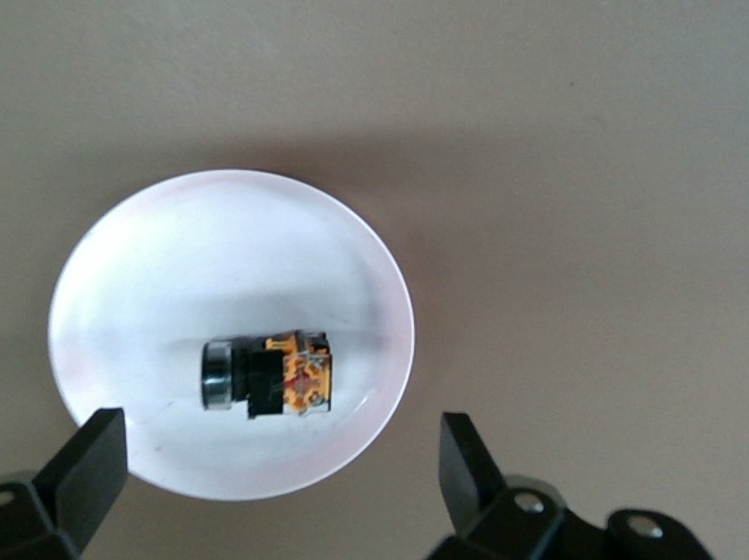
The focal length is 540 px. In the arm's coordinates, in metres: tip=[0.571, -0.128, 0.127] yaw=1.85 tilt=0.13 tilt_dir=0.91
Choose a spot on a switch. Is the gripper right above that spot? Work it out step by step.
Switch: pixel (270, 375)
Going straight down, the gripper lands at: (282, 291)
Offset right in the image ≈ -0.008 m
Offset up in the image ≈ -0.034 m
Image right, in the arm's axes = (cos(yaw), sin(yaw)) = (cos(1.85), sin(1.85)) = (-0.276, 0.961)
Image up, in the arm's axes = (-sin(yaw), cos(yaw)) = (-0.961, -0.276)
Move = offset right · image right + offset up · image up = -0.008 · (-0.276, 0.961) + (-0.034) · (-0.961, -0.276) = (0.035, 0.002) m
Target = tip + move = (0.571, -0.128) + (0.035, 0.002) = (0.606, -0.126) m
Length of the move = √(0.035² + 0.002²) = 0.035 m
Lined up (within 0.02 m)? 0.035 ≥ 0.02, so no
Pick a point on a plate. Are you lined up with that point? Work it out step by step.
Plate: pixel (223, 242)
Going straight down, the gripper lands at: (282, 291)
Offset right in the image ≈ -0.029 m
Offset up in the image ≈ 0.028 m
Image right, in the arm's axes = (cos(yaw), sin(yaw)) = (cos(1.85), sin(1.85)) = (-0.276, 0.961)
Image up, in the arm's axes = (-sin(yaw), cos(yaw)) = (-0.961, -0.276)
Move = offset right · image right + offset up · image up = -0.029 · (-0.276, 0.961) + 0.028 · (-0.961, -0.276) = (-0.019, -0.036) m
Target = tip + move = (0.571, -0.128) + (-0.019, -0.036) = (0.552, -0.164) m
Length of the move = √((-0.019)² + (-0.036)²) = 0.041 m
Lined up (within 0.02 m)? 0.041 ≥ 0.02, so no
